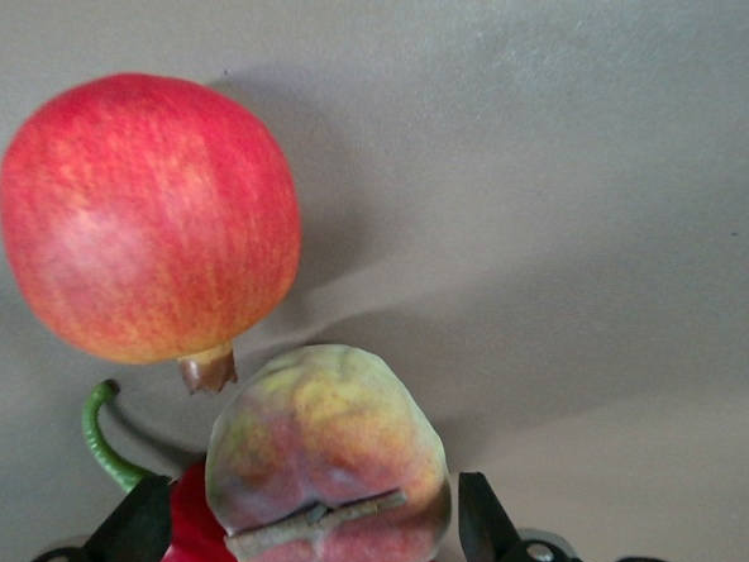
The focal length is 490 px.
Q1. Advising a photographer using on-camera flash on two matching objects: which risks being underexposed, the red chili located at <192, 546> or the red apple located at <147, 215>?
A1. the red chili

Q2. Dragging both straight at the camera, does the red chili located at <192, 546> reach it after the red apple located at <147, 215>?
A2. yes

